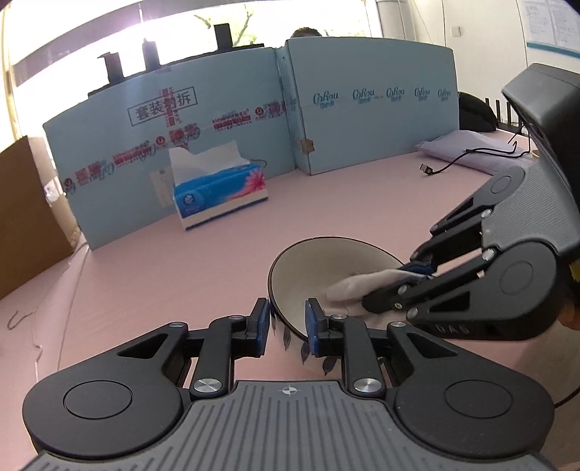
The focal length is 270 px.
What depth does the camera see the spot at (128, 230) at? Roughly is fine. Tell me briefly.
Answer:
It's about 48 cm away.
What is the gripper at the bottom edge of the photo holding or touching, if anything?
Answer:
It is holding a round, pale metallic dish at its rim.
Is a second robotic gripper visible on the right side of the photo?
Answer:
Yes, it is.
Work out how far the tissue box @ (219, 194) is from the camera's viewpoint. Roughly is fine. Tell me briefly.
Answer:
I'd say 43 cm.
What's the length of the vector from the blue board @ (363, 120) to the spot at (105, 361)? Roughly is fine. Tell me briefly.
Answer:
Straight line: 58 cm.
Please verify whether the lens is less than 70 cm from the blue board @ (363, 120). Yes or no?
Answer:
yes
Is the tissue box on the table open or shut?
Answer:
Open
